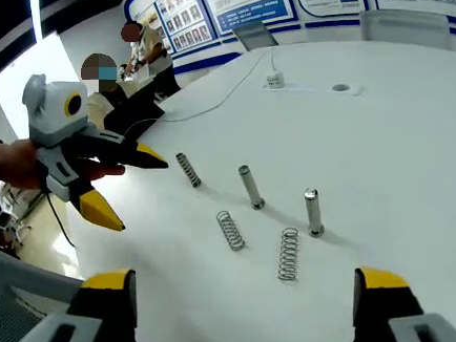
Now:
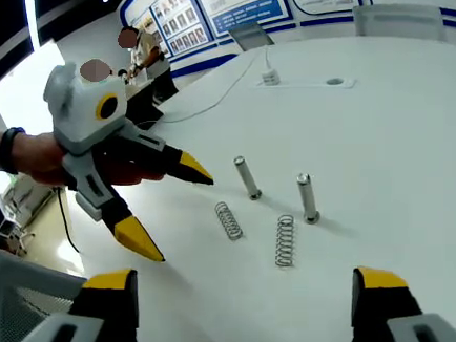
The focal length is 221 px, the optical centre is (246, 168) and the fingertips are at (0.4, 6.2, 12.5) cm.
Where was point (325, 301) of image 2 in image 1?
[327, 315]
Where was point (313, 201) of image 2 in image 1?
[319, 216]
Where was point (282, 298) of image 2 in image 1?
[284, 311]
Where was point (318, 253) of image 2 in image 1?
[322, 267]
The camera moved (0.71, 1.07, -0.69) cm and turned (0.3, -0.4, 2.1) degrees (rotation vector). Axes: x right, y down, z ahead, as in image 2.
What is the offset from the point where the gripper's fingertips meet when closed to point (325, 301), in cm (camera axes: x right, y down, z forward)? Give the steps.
In image 1: (327, 315)
Lens distortion: too large to triangulate
Depth ≈ 14.6 cm
Right of the camera ≈ 6.3 cm
Down from the camera ≈ 10.7 cm
Offset = (right, down, depth) - fingertips = (6.3, 10.7, 14.6) - (0.4, 6.2, 12.5) = (5.9, 4.5, 2.1) cm
Is that point where the fingertips would close? no
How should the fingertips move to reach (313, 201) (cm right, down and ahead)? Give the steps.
In image 1: (319, 216)
Lens distortion: small
Corrected for the turn = (319, 216) rotated by (-0.3, 0.4, -2.1) degrees = (323, 215)
Shift in y = 215 - 201 = 14 px
Pixels from centre = 215 - 168 = 47 px
Depth = (focal length × move down - pixels from centre × move ahead) / shift = (221 × 1.07 - 47 × (-0.69)) / 14 = (236.47 - (-32.43)) / 14 = 268.9 / 14 = 19.2 cm
Right of the camera ≈ 6.1 cm
Down from the camera ≈ 3.0 cm
Offset = (right, down, depth) - fingertips = (6.1, 3.0, 19.2) - (0.4, 6.2, 12.5) = (5.7, -3.2, 6.7) cm
Is that point where the fingertips would close? no
